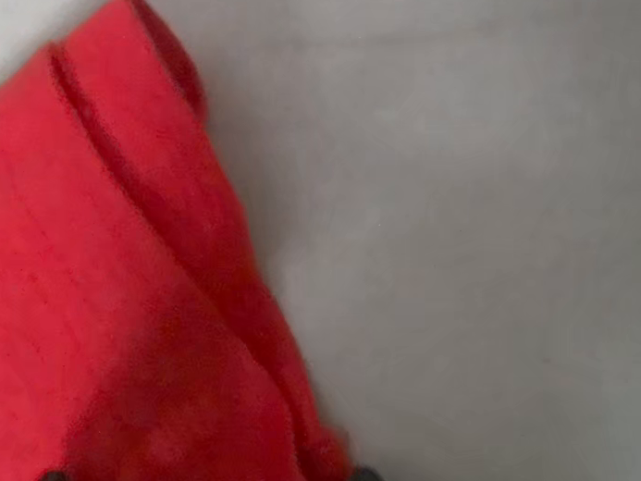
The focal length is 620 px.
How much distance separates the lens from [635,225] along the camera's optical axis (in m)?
0.10

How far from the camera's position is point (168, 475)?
0.314 feet

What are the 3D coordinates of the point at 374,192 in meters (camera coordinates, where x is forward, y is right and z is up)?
(0.105, 0.008, 0.008)

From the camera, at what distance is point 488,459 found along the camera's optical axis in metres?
0.10

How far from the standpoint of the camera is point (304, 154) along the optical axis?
4.21 inches

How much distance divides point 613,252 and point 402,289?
0.03 meters

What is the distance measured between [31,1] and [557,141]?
0.334ft

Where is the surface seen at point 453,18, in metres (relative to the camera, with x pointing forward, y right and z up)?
(0.101, 0.020, 0.033)

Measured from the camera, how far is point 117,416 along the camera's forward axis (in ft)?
0.31

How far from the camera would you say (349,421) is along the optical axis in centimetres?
10.6

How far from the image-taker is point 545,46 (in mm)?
99

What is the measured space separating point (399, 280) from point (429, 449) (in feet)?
0.08

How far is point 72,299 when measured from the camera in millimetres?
93

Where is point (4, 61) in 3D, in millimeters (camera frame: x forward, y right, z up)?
(120, -67, 36)

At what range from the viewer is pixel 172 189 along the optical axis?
0.09 metres

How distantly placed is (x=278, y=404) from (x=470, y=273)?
0.113ft
